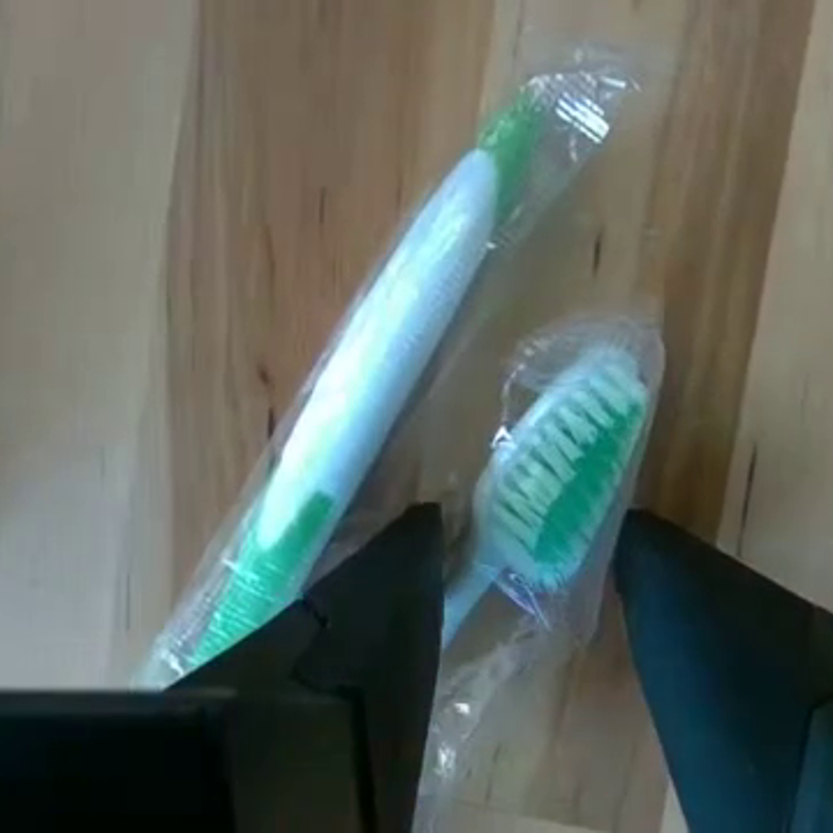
Q1. how to center the jaws on the wrapped green toothbrush near (x=565, y=473)? left or right, up or down, how much
A1. Right 0.3 cm and up 1.5 cm

